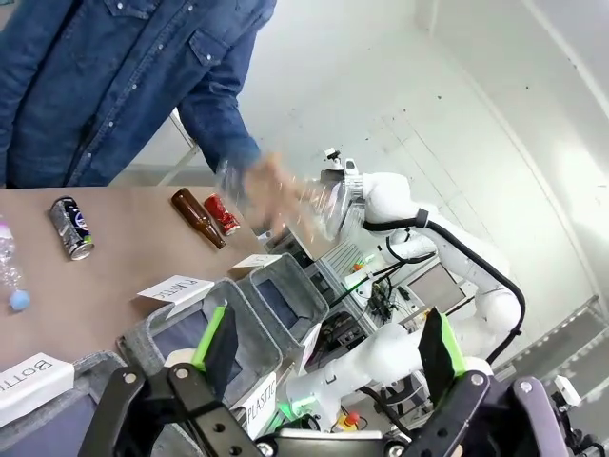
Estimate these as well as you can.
The distance from the camera to the surface at (77, 149) is 0.6 m.
The depth of the surface at (458, 179) is 3.0 m.
Comparing how far the surface at (197, 390) and the surface at (580, 156) are from the camera, the nearer is the surface at (197, 390).
Looking at the surface at (467, 170) and the surface at (143, 106), the one further back is the surface at (467, 170).
